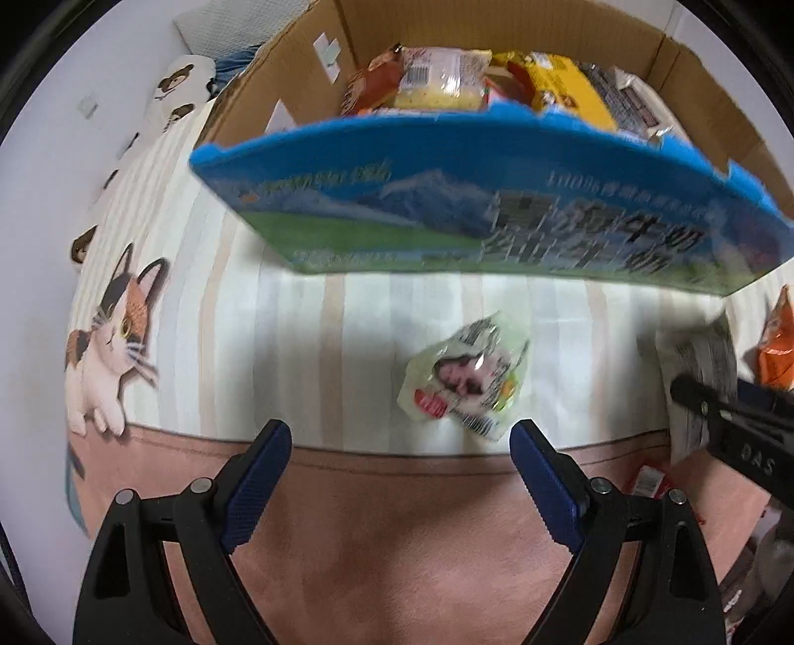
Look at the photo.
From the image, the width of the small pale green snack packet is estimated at 0.059 m.
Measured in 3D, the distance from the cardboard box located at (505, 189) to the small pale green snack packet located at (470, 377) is 0.095 m.
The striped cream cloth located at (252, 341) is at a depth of 0.170 m.
